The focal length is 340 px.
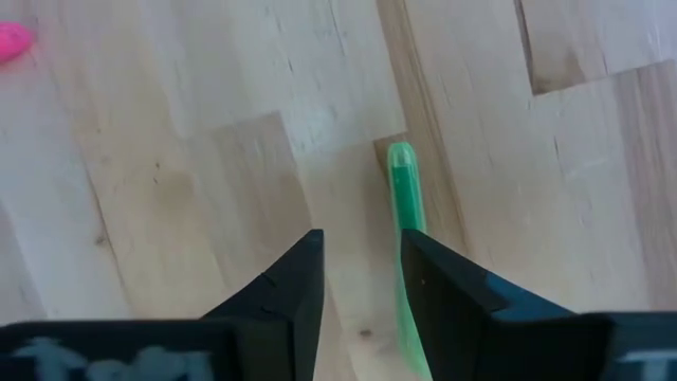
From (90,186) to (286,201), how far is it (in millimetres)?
88

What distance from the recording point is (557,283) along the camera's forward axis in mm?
128

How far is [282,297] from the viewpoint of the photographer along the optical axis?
63 millimetres

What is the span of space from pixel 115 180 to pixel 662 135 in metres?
0.208

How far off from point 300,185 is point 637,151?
0.120 m

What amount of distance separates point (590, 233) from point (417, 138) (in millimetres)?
72

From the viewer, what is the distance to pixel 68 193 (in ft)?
0.492

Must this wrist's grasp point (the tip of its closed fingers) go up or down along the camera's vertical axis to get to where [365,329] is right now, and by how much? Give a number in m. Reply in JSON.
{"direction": "down", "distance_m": 0.040}

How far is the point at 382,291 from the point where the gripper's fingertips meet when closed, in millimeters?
38

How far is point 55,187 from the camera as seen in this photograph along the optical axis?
0.493 feet

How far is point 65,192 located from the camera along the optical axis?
0.150 metres

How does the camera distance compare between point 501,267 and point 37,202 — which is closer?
point 501,267

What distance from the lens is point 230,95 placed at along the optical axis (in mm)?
134

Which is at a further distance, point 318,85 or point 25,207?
point 25,207

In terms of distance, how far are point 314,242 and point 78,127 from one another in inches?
4.81

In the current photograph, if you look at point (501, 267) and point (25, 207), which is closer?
point (501, 267)

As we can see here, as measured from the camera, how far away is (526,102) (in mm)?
120

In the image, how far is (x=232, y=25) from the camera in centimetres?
13.0

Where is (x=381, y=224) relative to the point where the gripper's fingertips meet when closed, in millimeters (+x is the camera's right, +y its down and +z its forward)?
(7, -4, 25)

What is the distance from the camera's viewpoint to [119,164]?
0.145 m

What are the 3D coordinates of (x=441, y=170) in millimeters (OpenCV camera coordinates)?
(39, -6, 128)

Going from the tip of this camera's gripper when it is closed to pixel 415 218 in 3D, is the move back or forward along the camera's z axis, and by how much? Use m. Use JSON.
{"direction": "forward", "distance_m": 0.018}

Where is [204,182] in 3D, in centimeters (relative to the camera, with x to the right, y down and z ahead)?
(-5.4, -0.2, 14.1)

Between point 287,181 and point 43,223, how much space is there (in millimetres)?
116

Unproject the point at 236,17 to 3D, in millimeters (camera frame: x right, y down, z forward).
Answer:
(-38, -64, 129)
